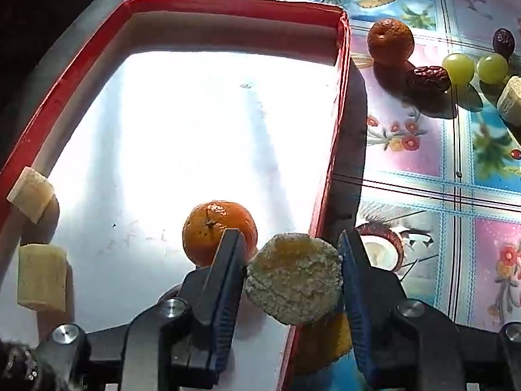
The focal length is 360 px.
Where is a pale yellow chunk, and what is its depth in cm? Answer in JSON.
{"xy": [41, 264], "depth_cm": 15.3}
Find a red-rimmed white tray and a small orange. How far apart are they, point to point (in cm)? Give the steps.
Red-rimmed white tray: pixel (189, 101), depth: about 25.1 cm
Small orange: pixel (202, 232), depth: about 16.0 cm
Difference across the image: about 7.8 cm
Depth difference = 25.1 - 16.0 = 9.1 cm
Straight-line distance = sqrt(difference across the image^2 + depth difference^2) = sqrt(7.8^2 + 9.1^2) = 12.0 cm
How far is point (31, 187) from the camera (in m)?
0.184
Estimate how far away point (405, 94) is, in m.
0.251
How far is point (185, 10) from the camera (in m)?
0.291
